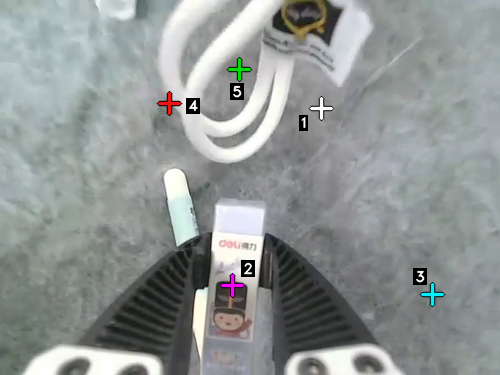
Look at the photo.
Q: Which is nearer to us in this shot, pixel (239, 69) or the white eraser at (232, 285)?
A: white eraser at (232, 285)
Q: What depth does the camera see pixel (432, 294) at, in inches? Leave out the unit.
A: 7.1
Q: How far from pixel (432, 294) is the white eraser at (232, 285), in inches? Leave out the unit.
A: 4.5
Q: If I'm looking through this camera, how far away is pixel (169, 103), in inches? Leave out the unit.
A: 7.4
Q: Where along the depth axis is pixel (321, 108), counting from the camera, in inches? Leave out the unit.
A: 7.5
